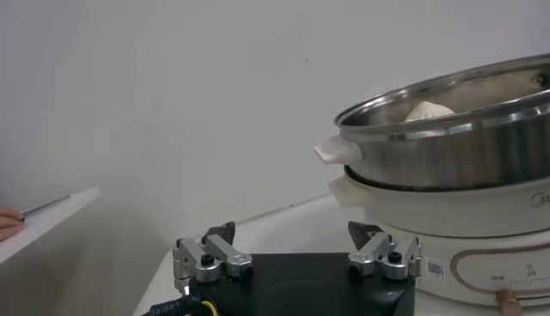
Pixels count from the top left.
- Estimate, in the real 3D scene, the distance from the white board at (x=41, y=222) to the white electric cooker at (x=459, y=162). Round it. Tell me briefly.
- Somewhere around 0.57 metres.
